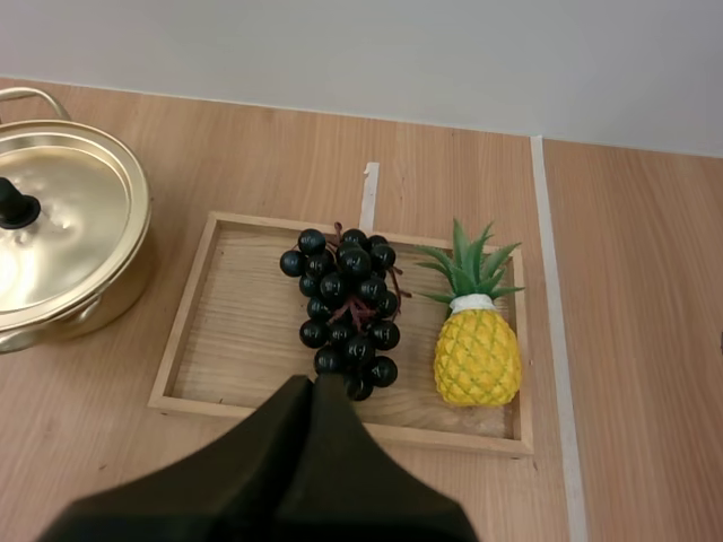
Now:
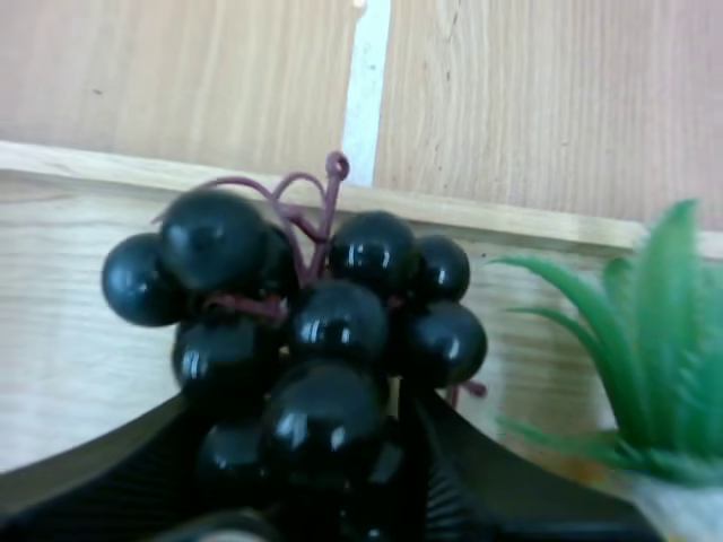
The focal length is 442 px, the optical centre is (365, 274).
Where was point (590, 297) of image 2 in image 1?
[444, 257]
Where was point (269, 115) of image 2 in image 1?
[331, 211]
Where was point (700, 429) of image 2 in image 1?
[467, 278]
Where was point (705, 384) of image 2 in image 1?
[466, 266]
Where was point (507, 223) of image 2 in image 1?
[421, 242]
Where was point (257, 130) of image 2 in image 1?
[326, 216]
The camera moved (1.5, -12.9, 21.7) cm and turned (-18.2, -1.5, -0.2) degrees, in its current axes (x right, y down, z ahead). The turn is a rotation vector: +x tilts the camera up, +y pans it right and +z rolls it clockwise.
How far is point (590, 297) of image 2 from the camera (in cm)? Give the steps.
Same point in image 1: (444, 257)
Lens distortion: small
Without the rotation = (444, 257) rotated by (18.2, 1.5, 0.2) degrees = (462, 109)
Shift in y = 109 - 297 = -188 px
Pixels from centre = 109 - 274 = -165 px
Depth = (focal length * move down - pixels from centre * move ahead) / shift = (442 * (-12.9) - (-165) * 21.7) / (-188) = (-5701.8 - (-3580.5)) / (-188) = -2121.3 / (-188) = 11.3 cm
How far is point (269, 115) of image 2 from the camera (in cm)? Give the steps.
Same point in image 1: (331, 211)
Lens distortion: small
Without the rotation = (331, 211) rotated by (18.2, 1.5, 0.2) degrees = (340, 56)
Shift in x = 340 - 269 = 71 px
Pixels from centre = 340 - 365 = -25 px
Depth = (focal length * move right - pixels from centre * move ahead) / shift = (442 * 1.5 - (-25) * 21.7) / 71 = (663 - (-542.5)) / 71 = 1205.5 / 71 = 17.0 cm
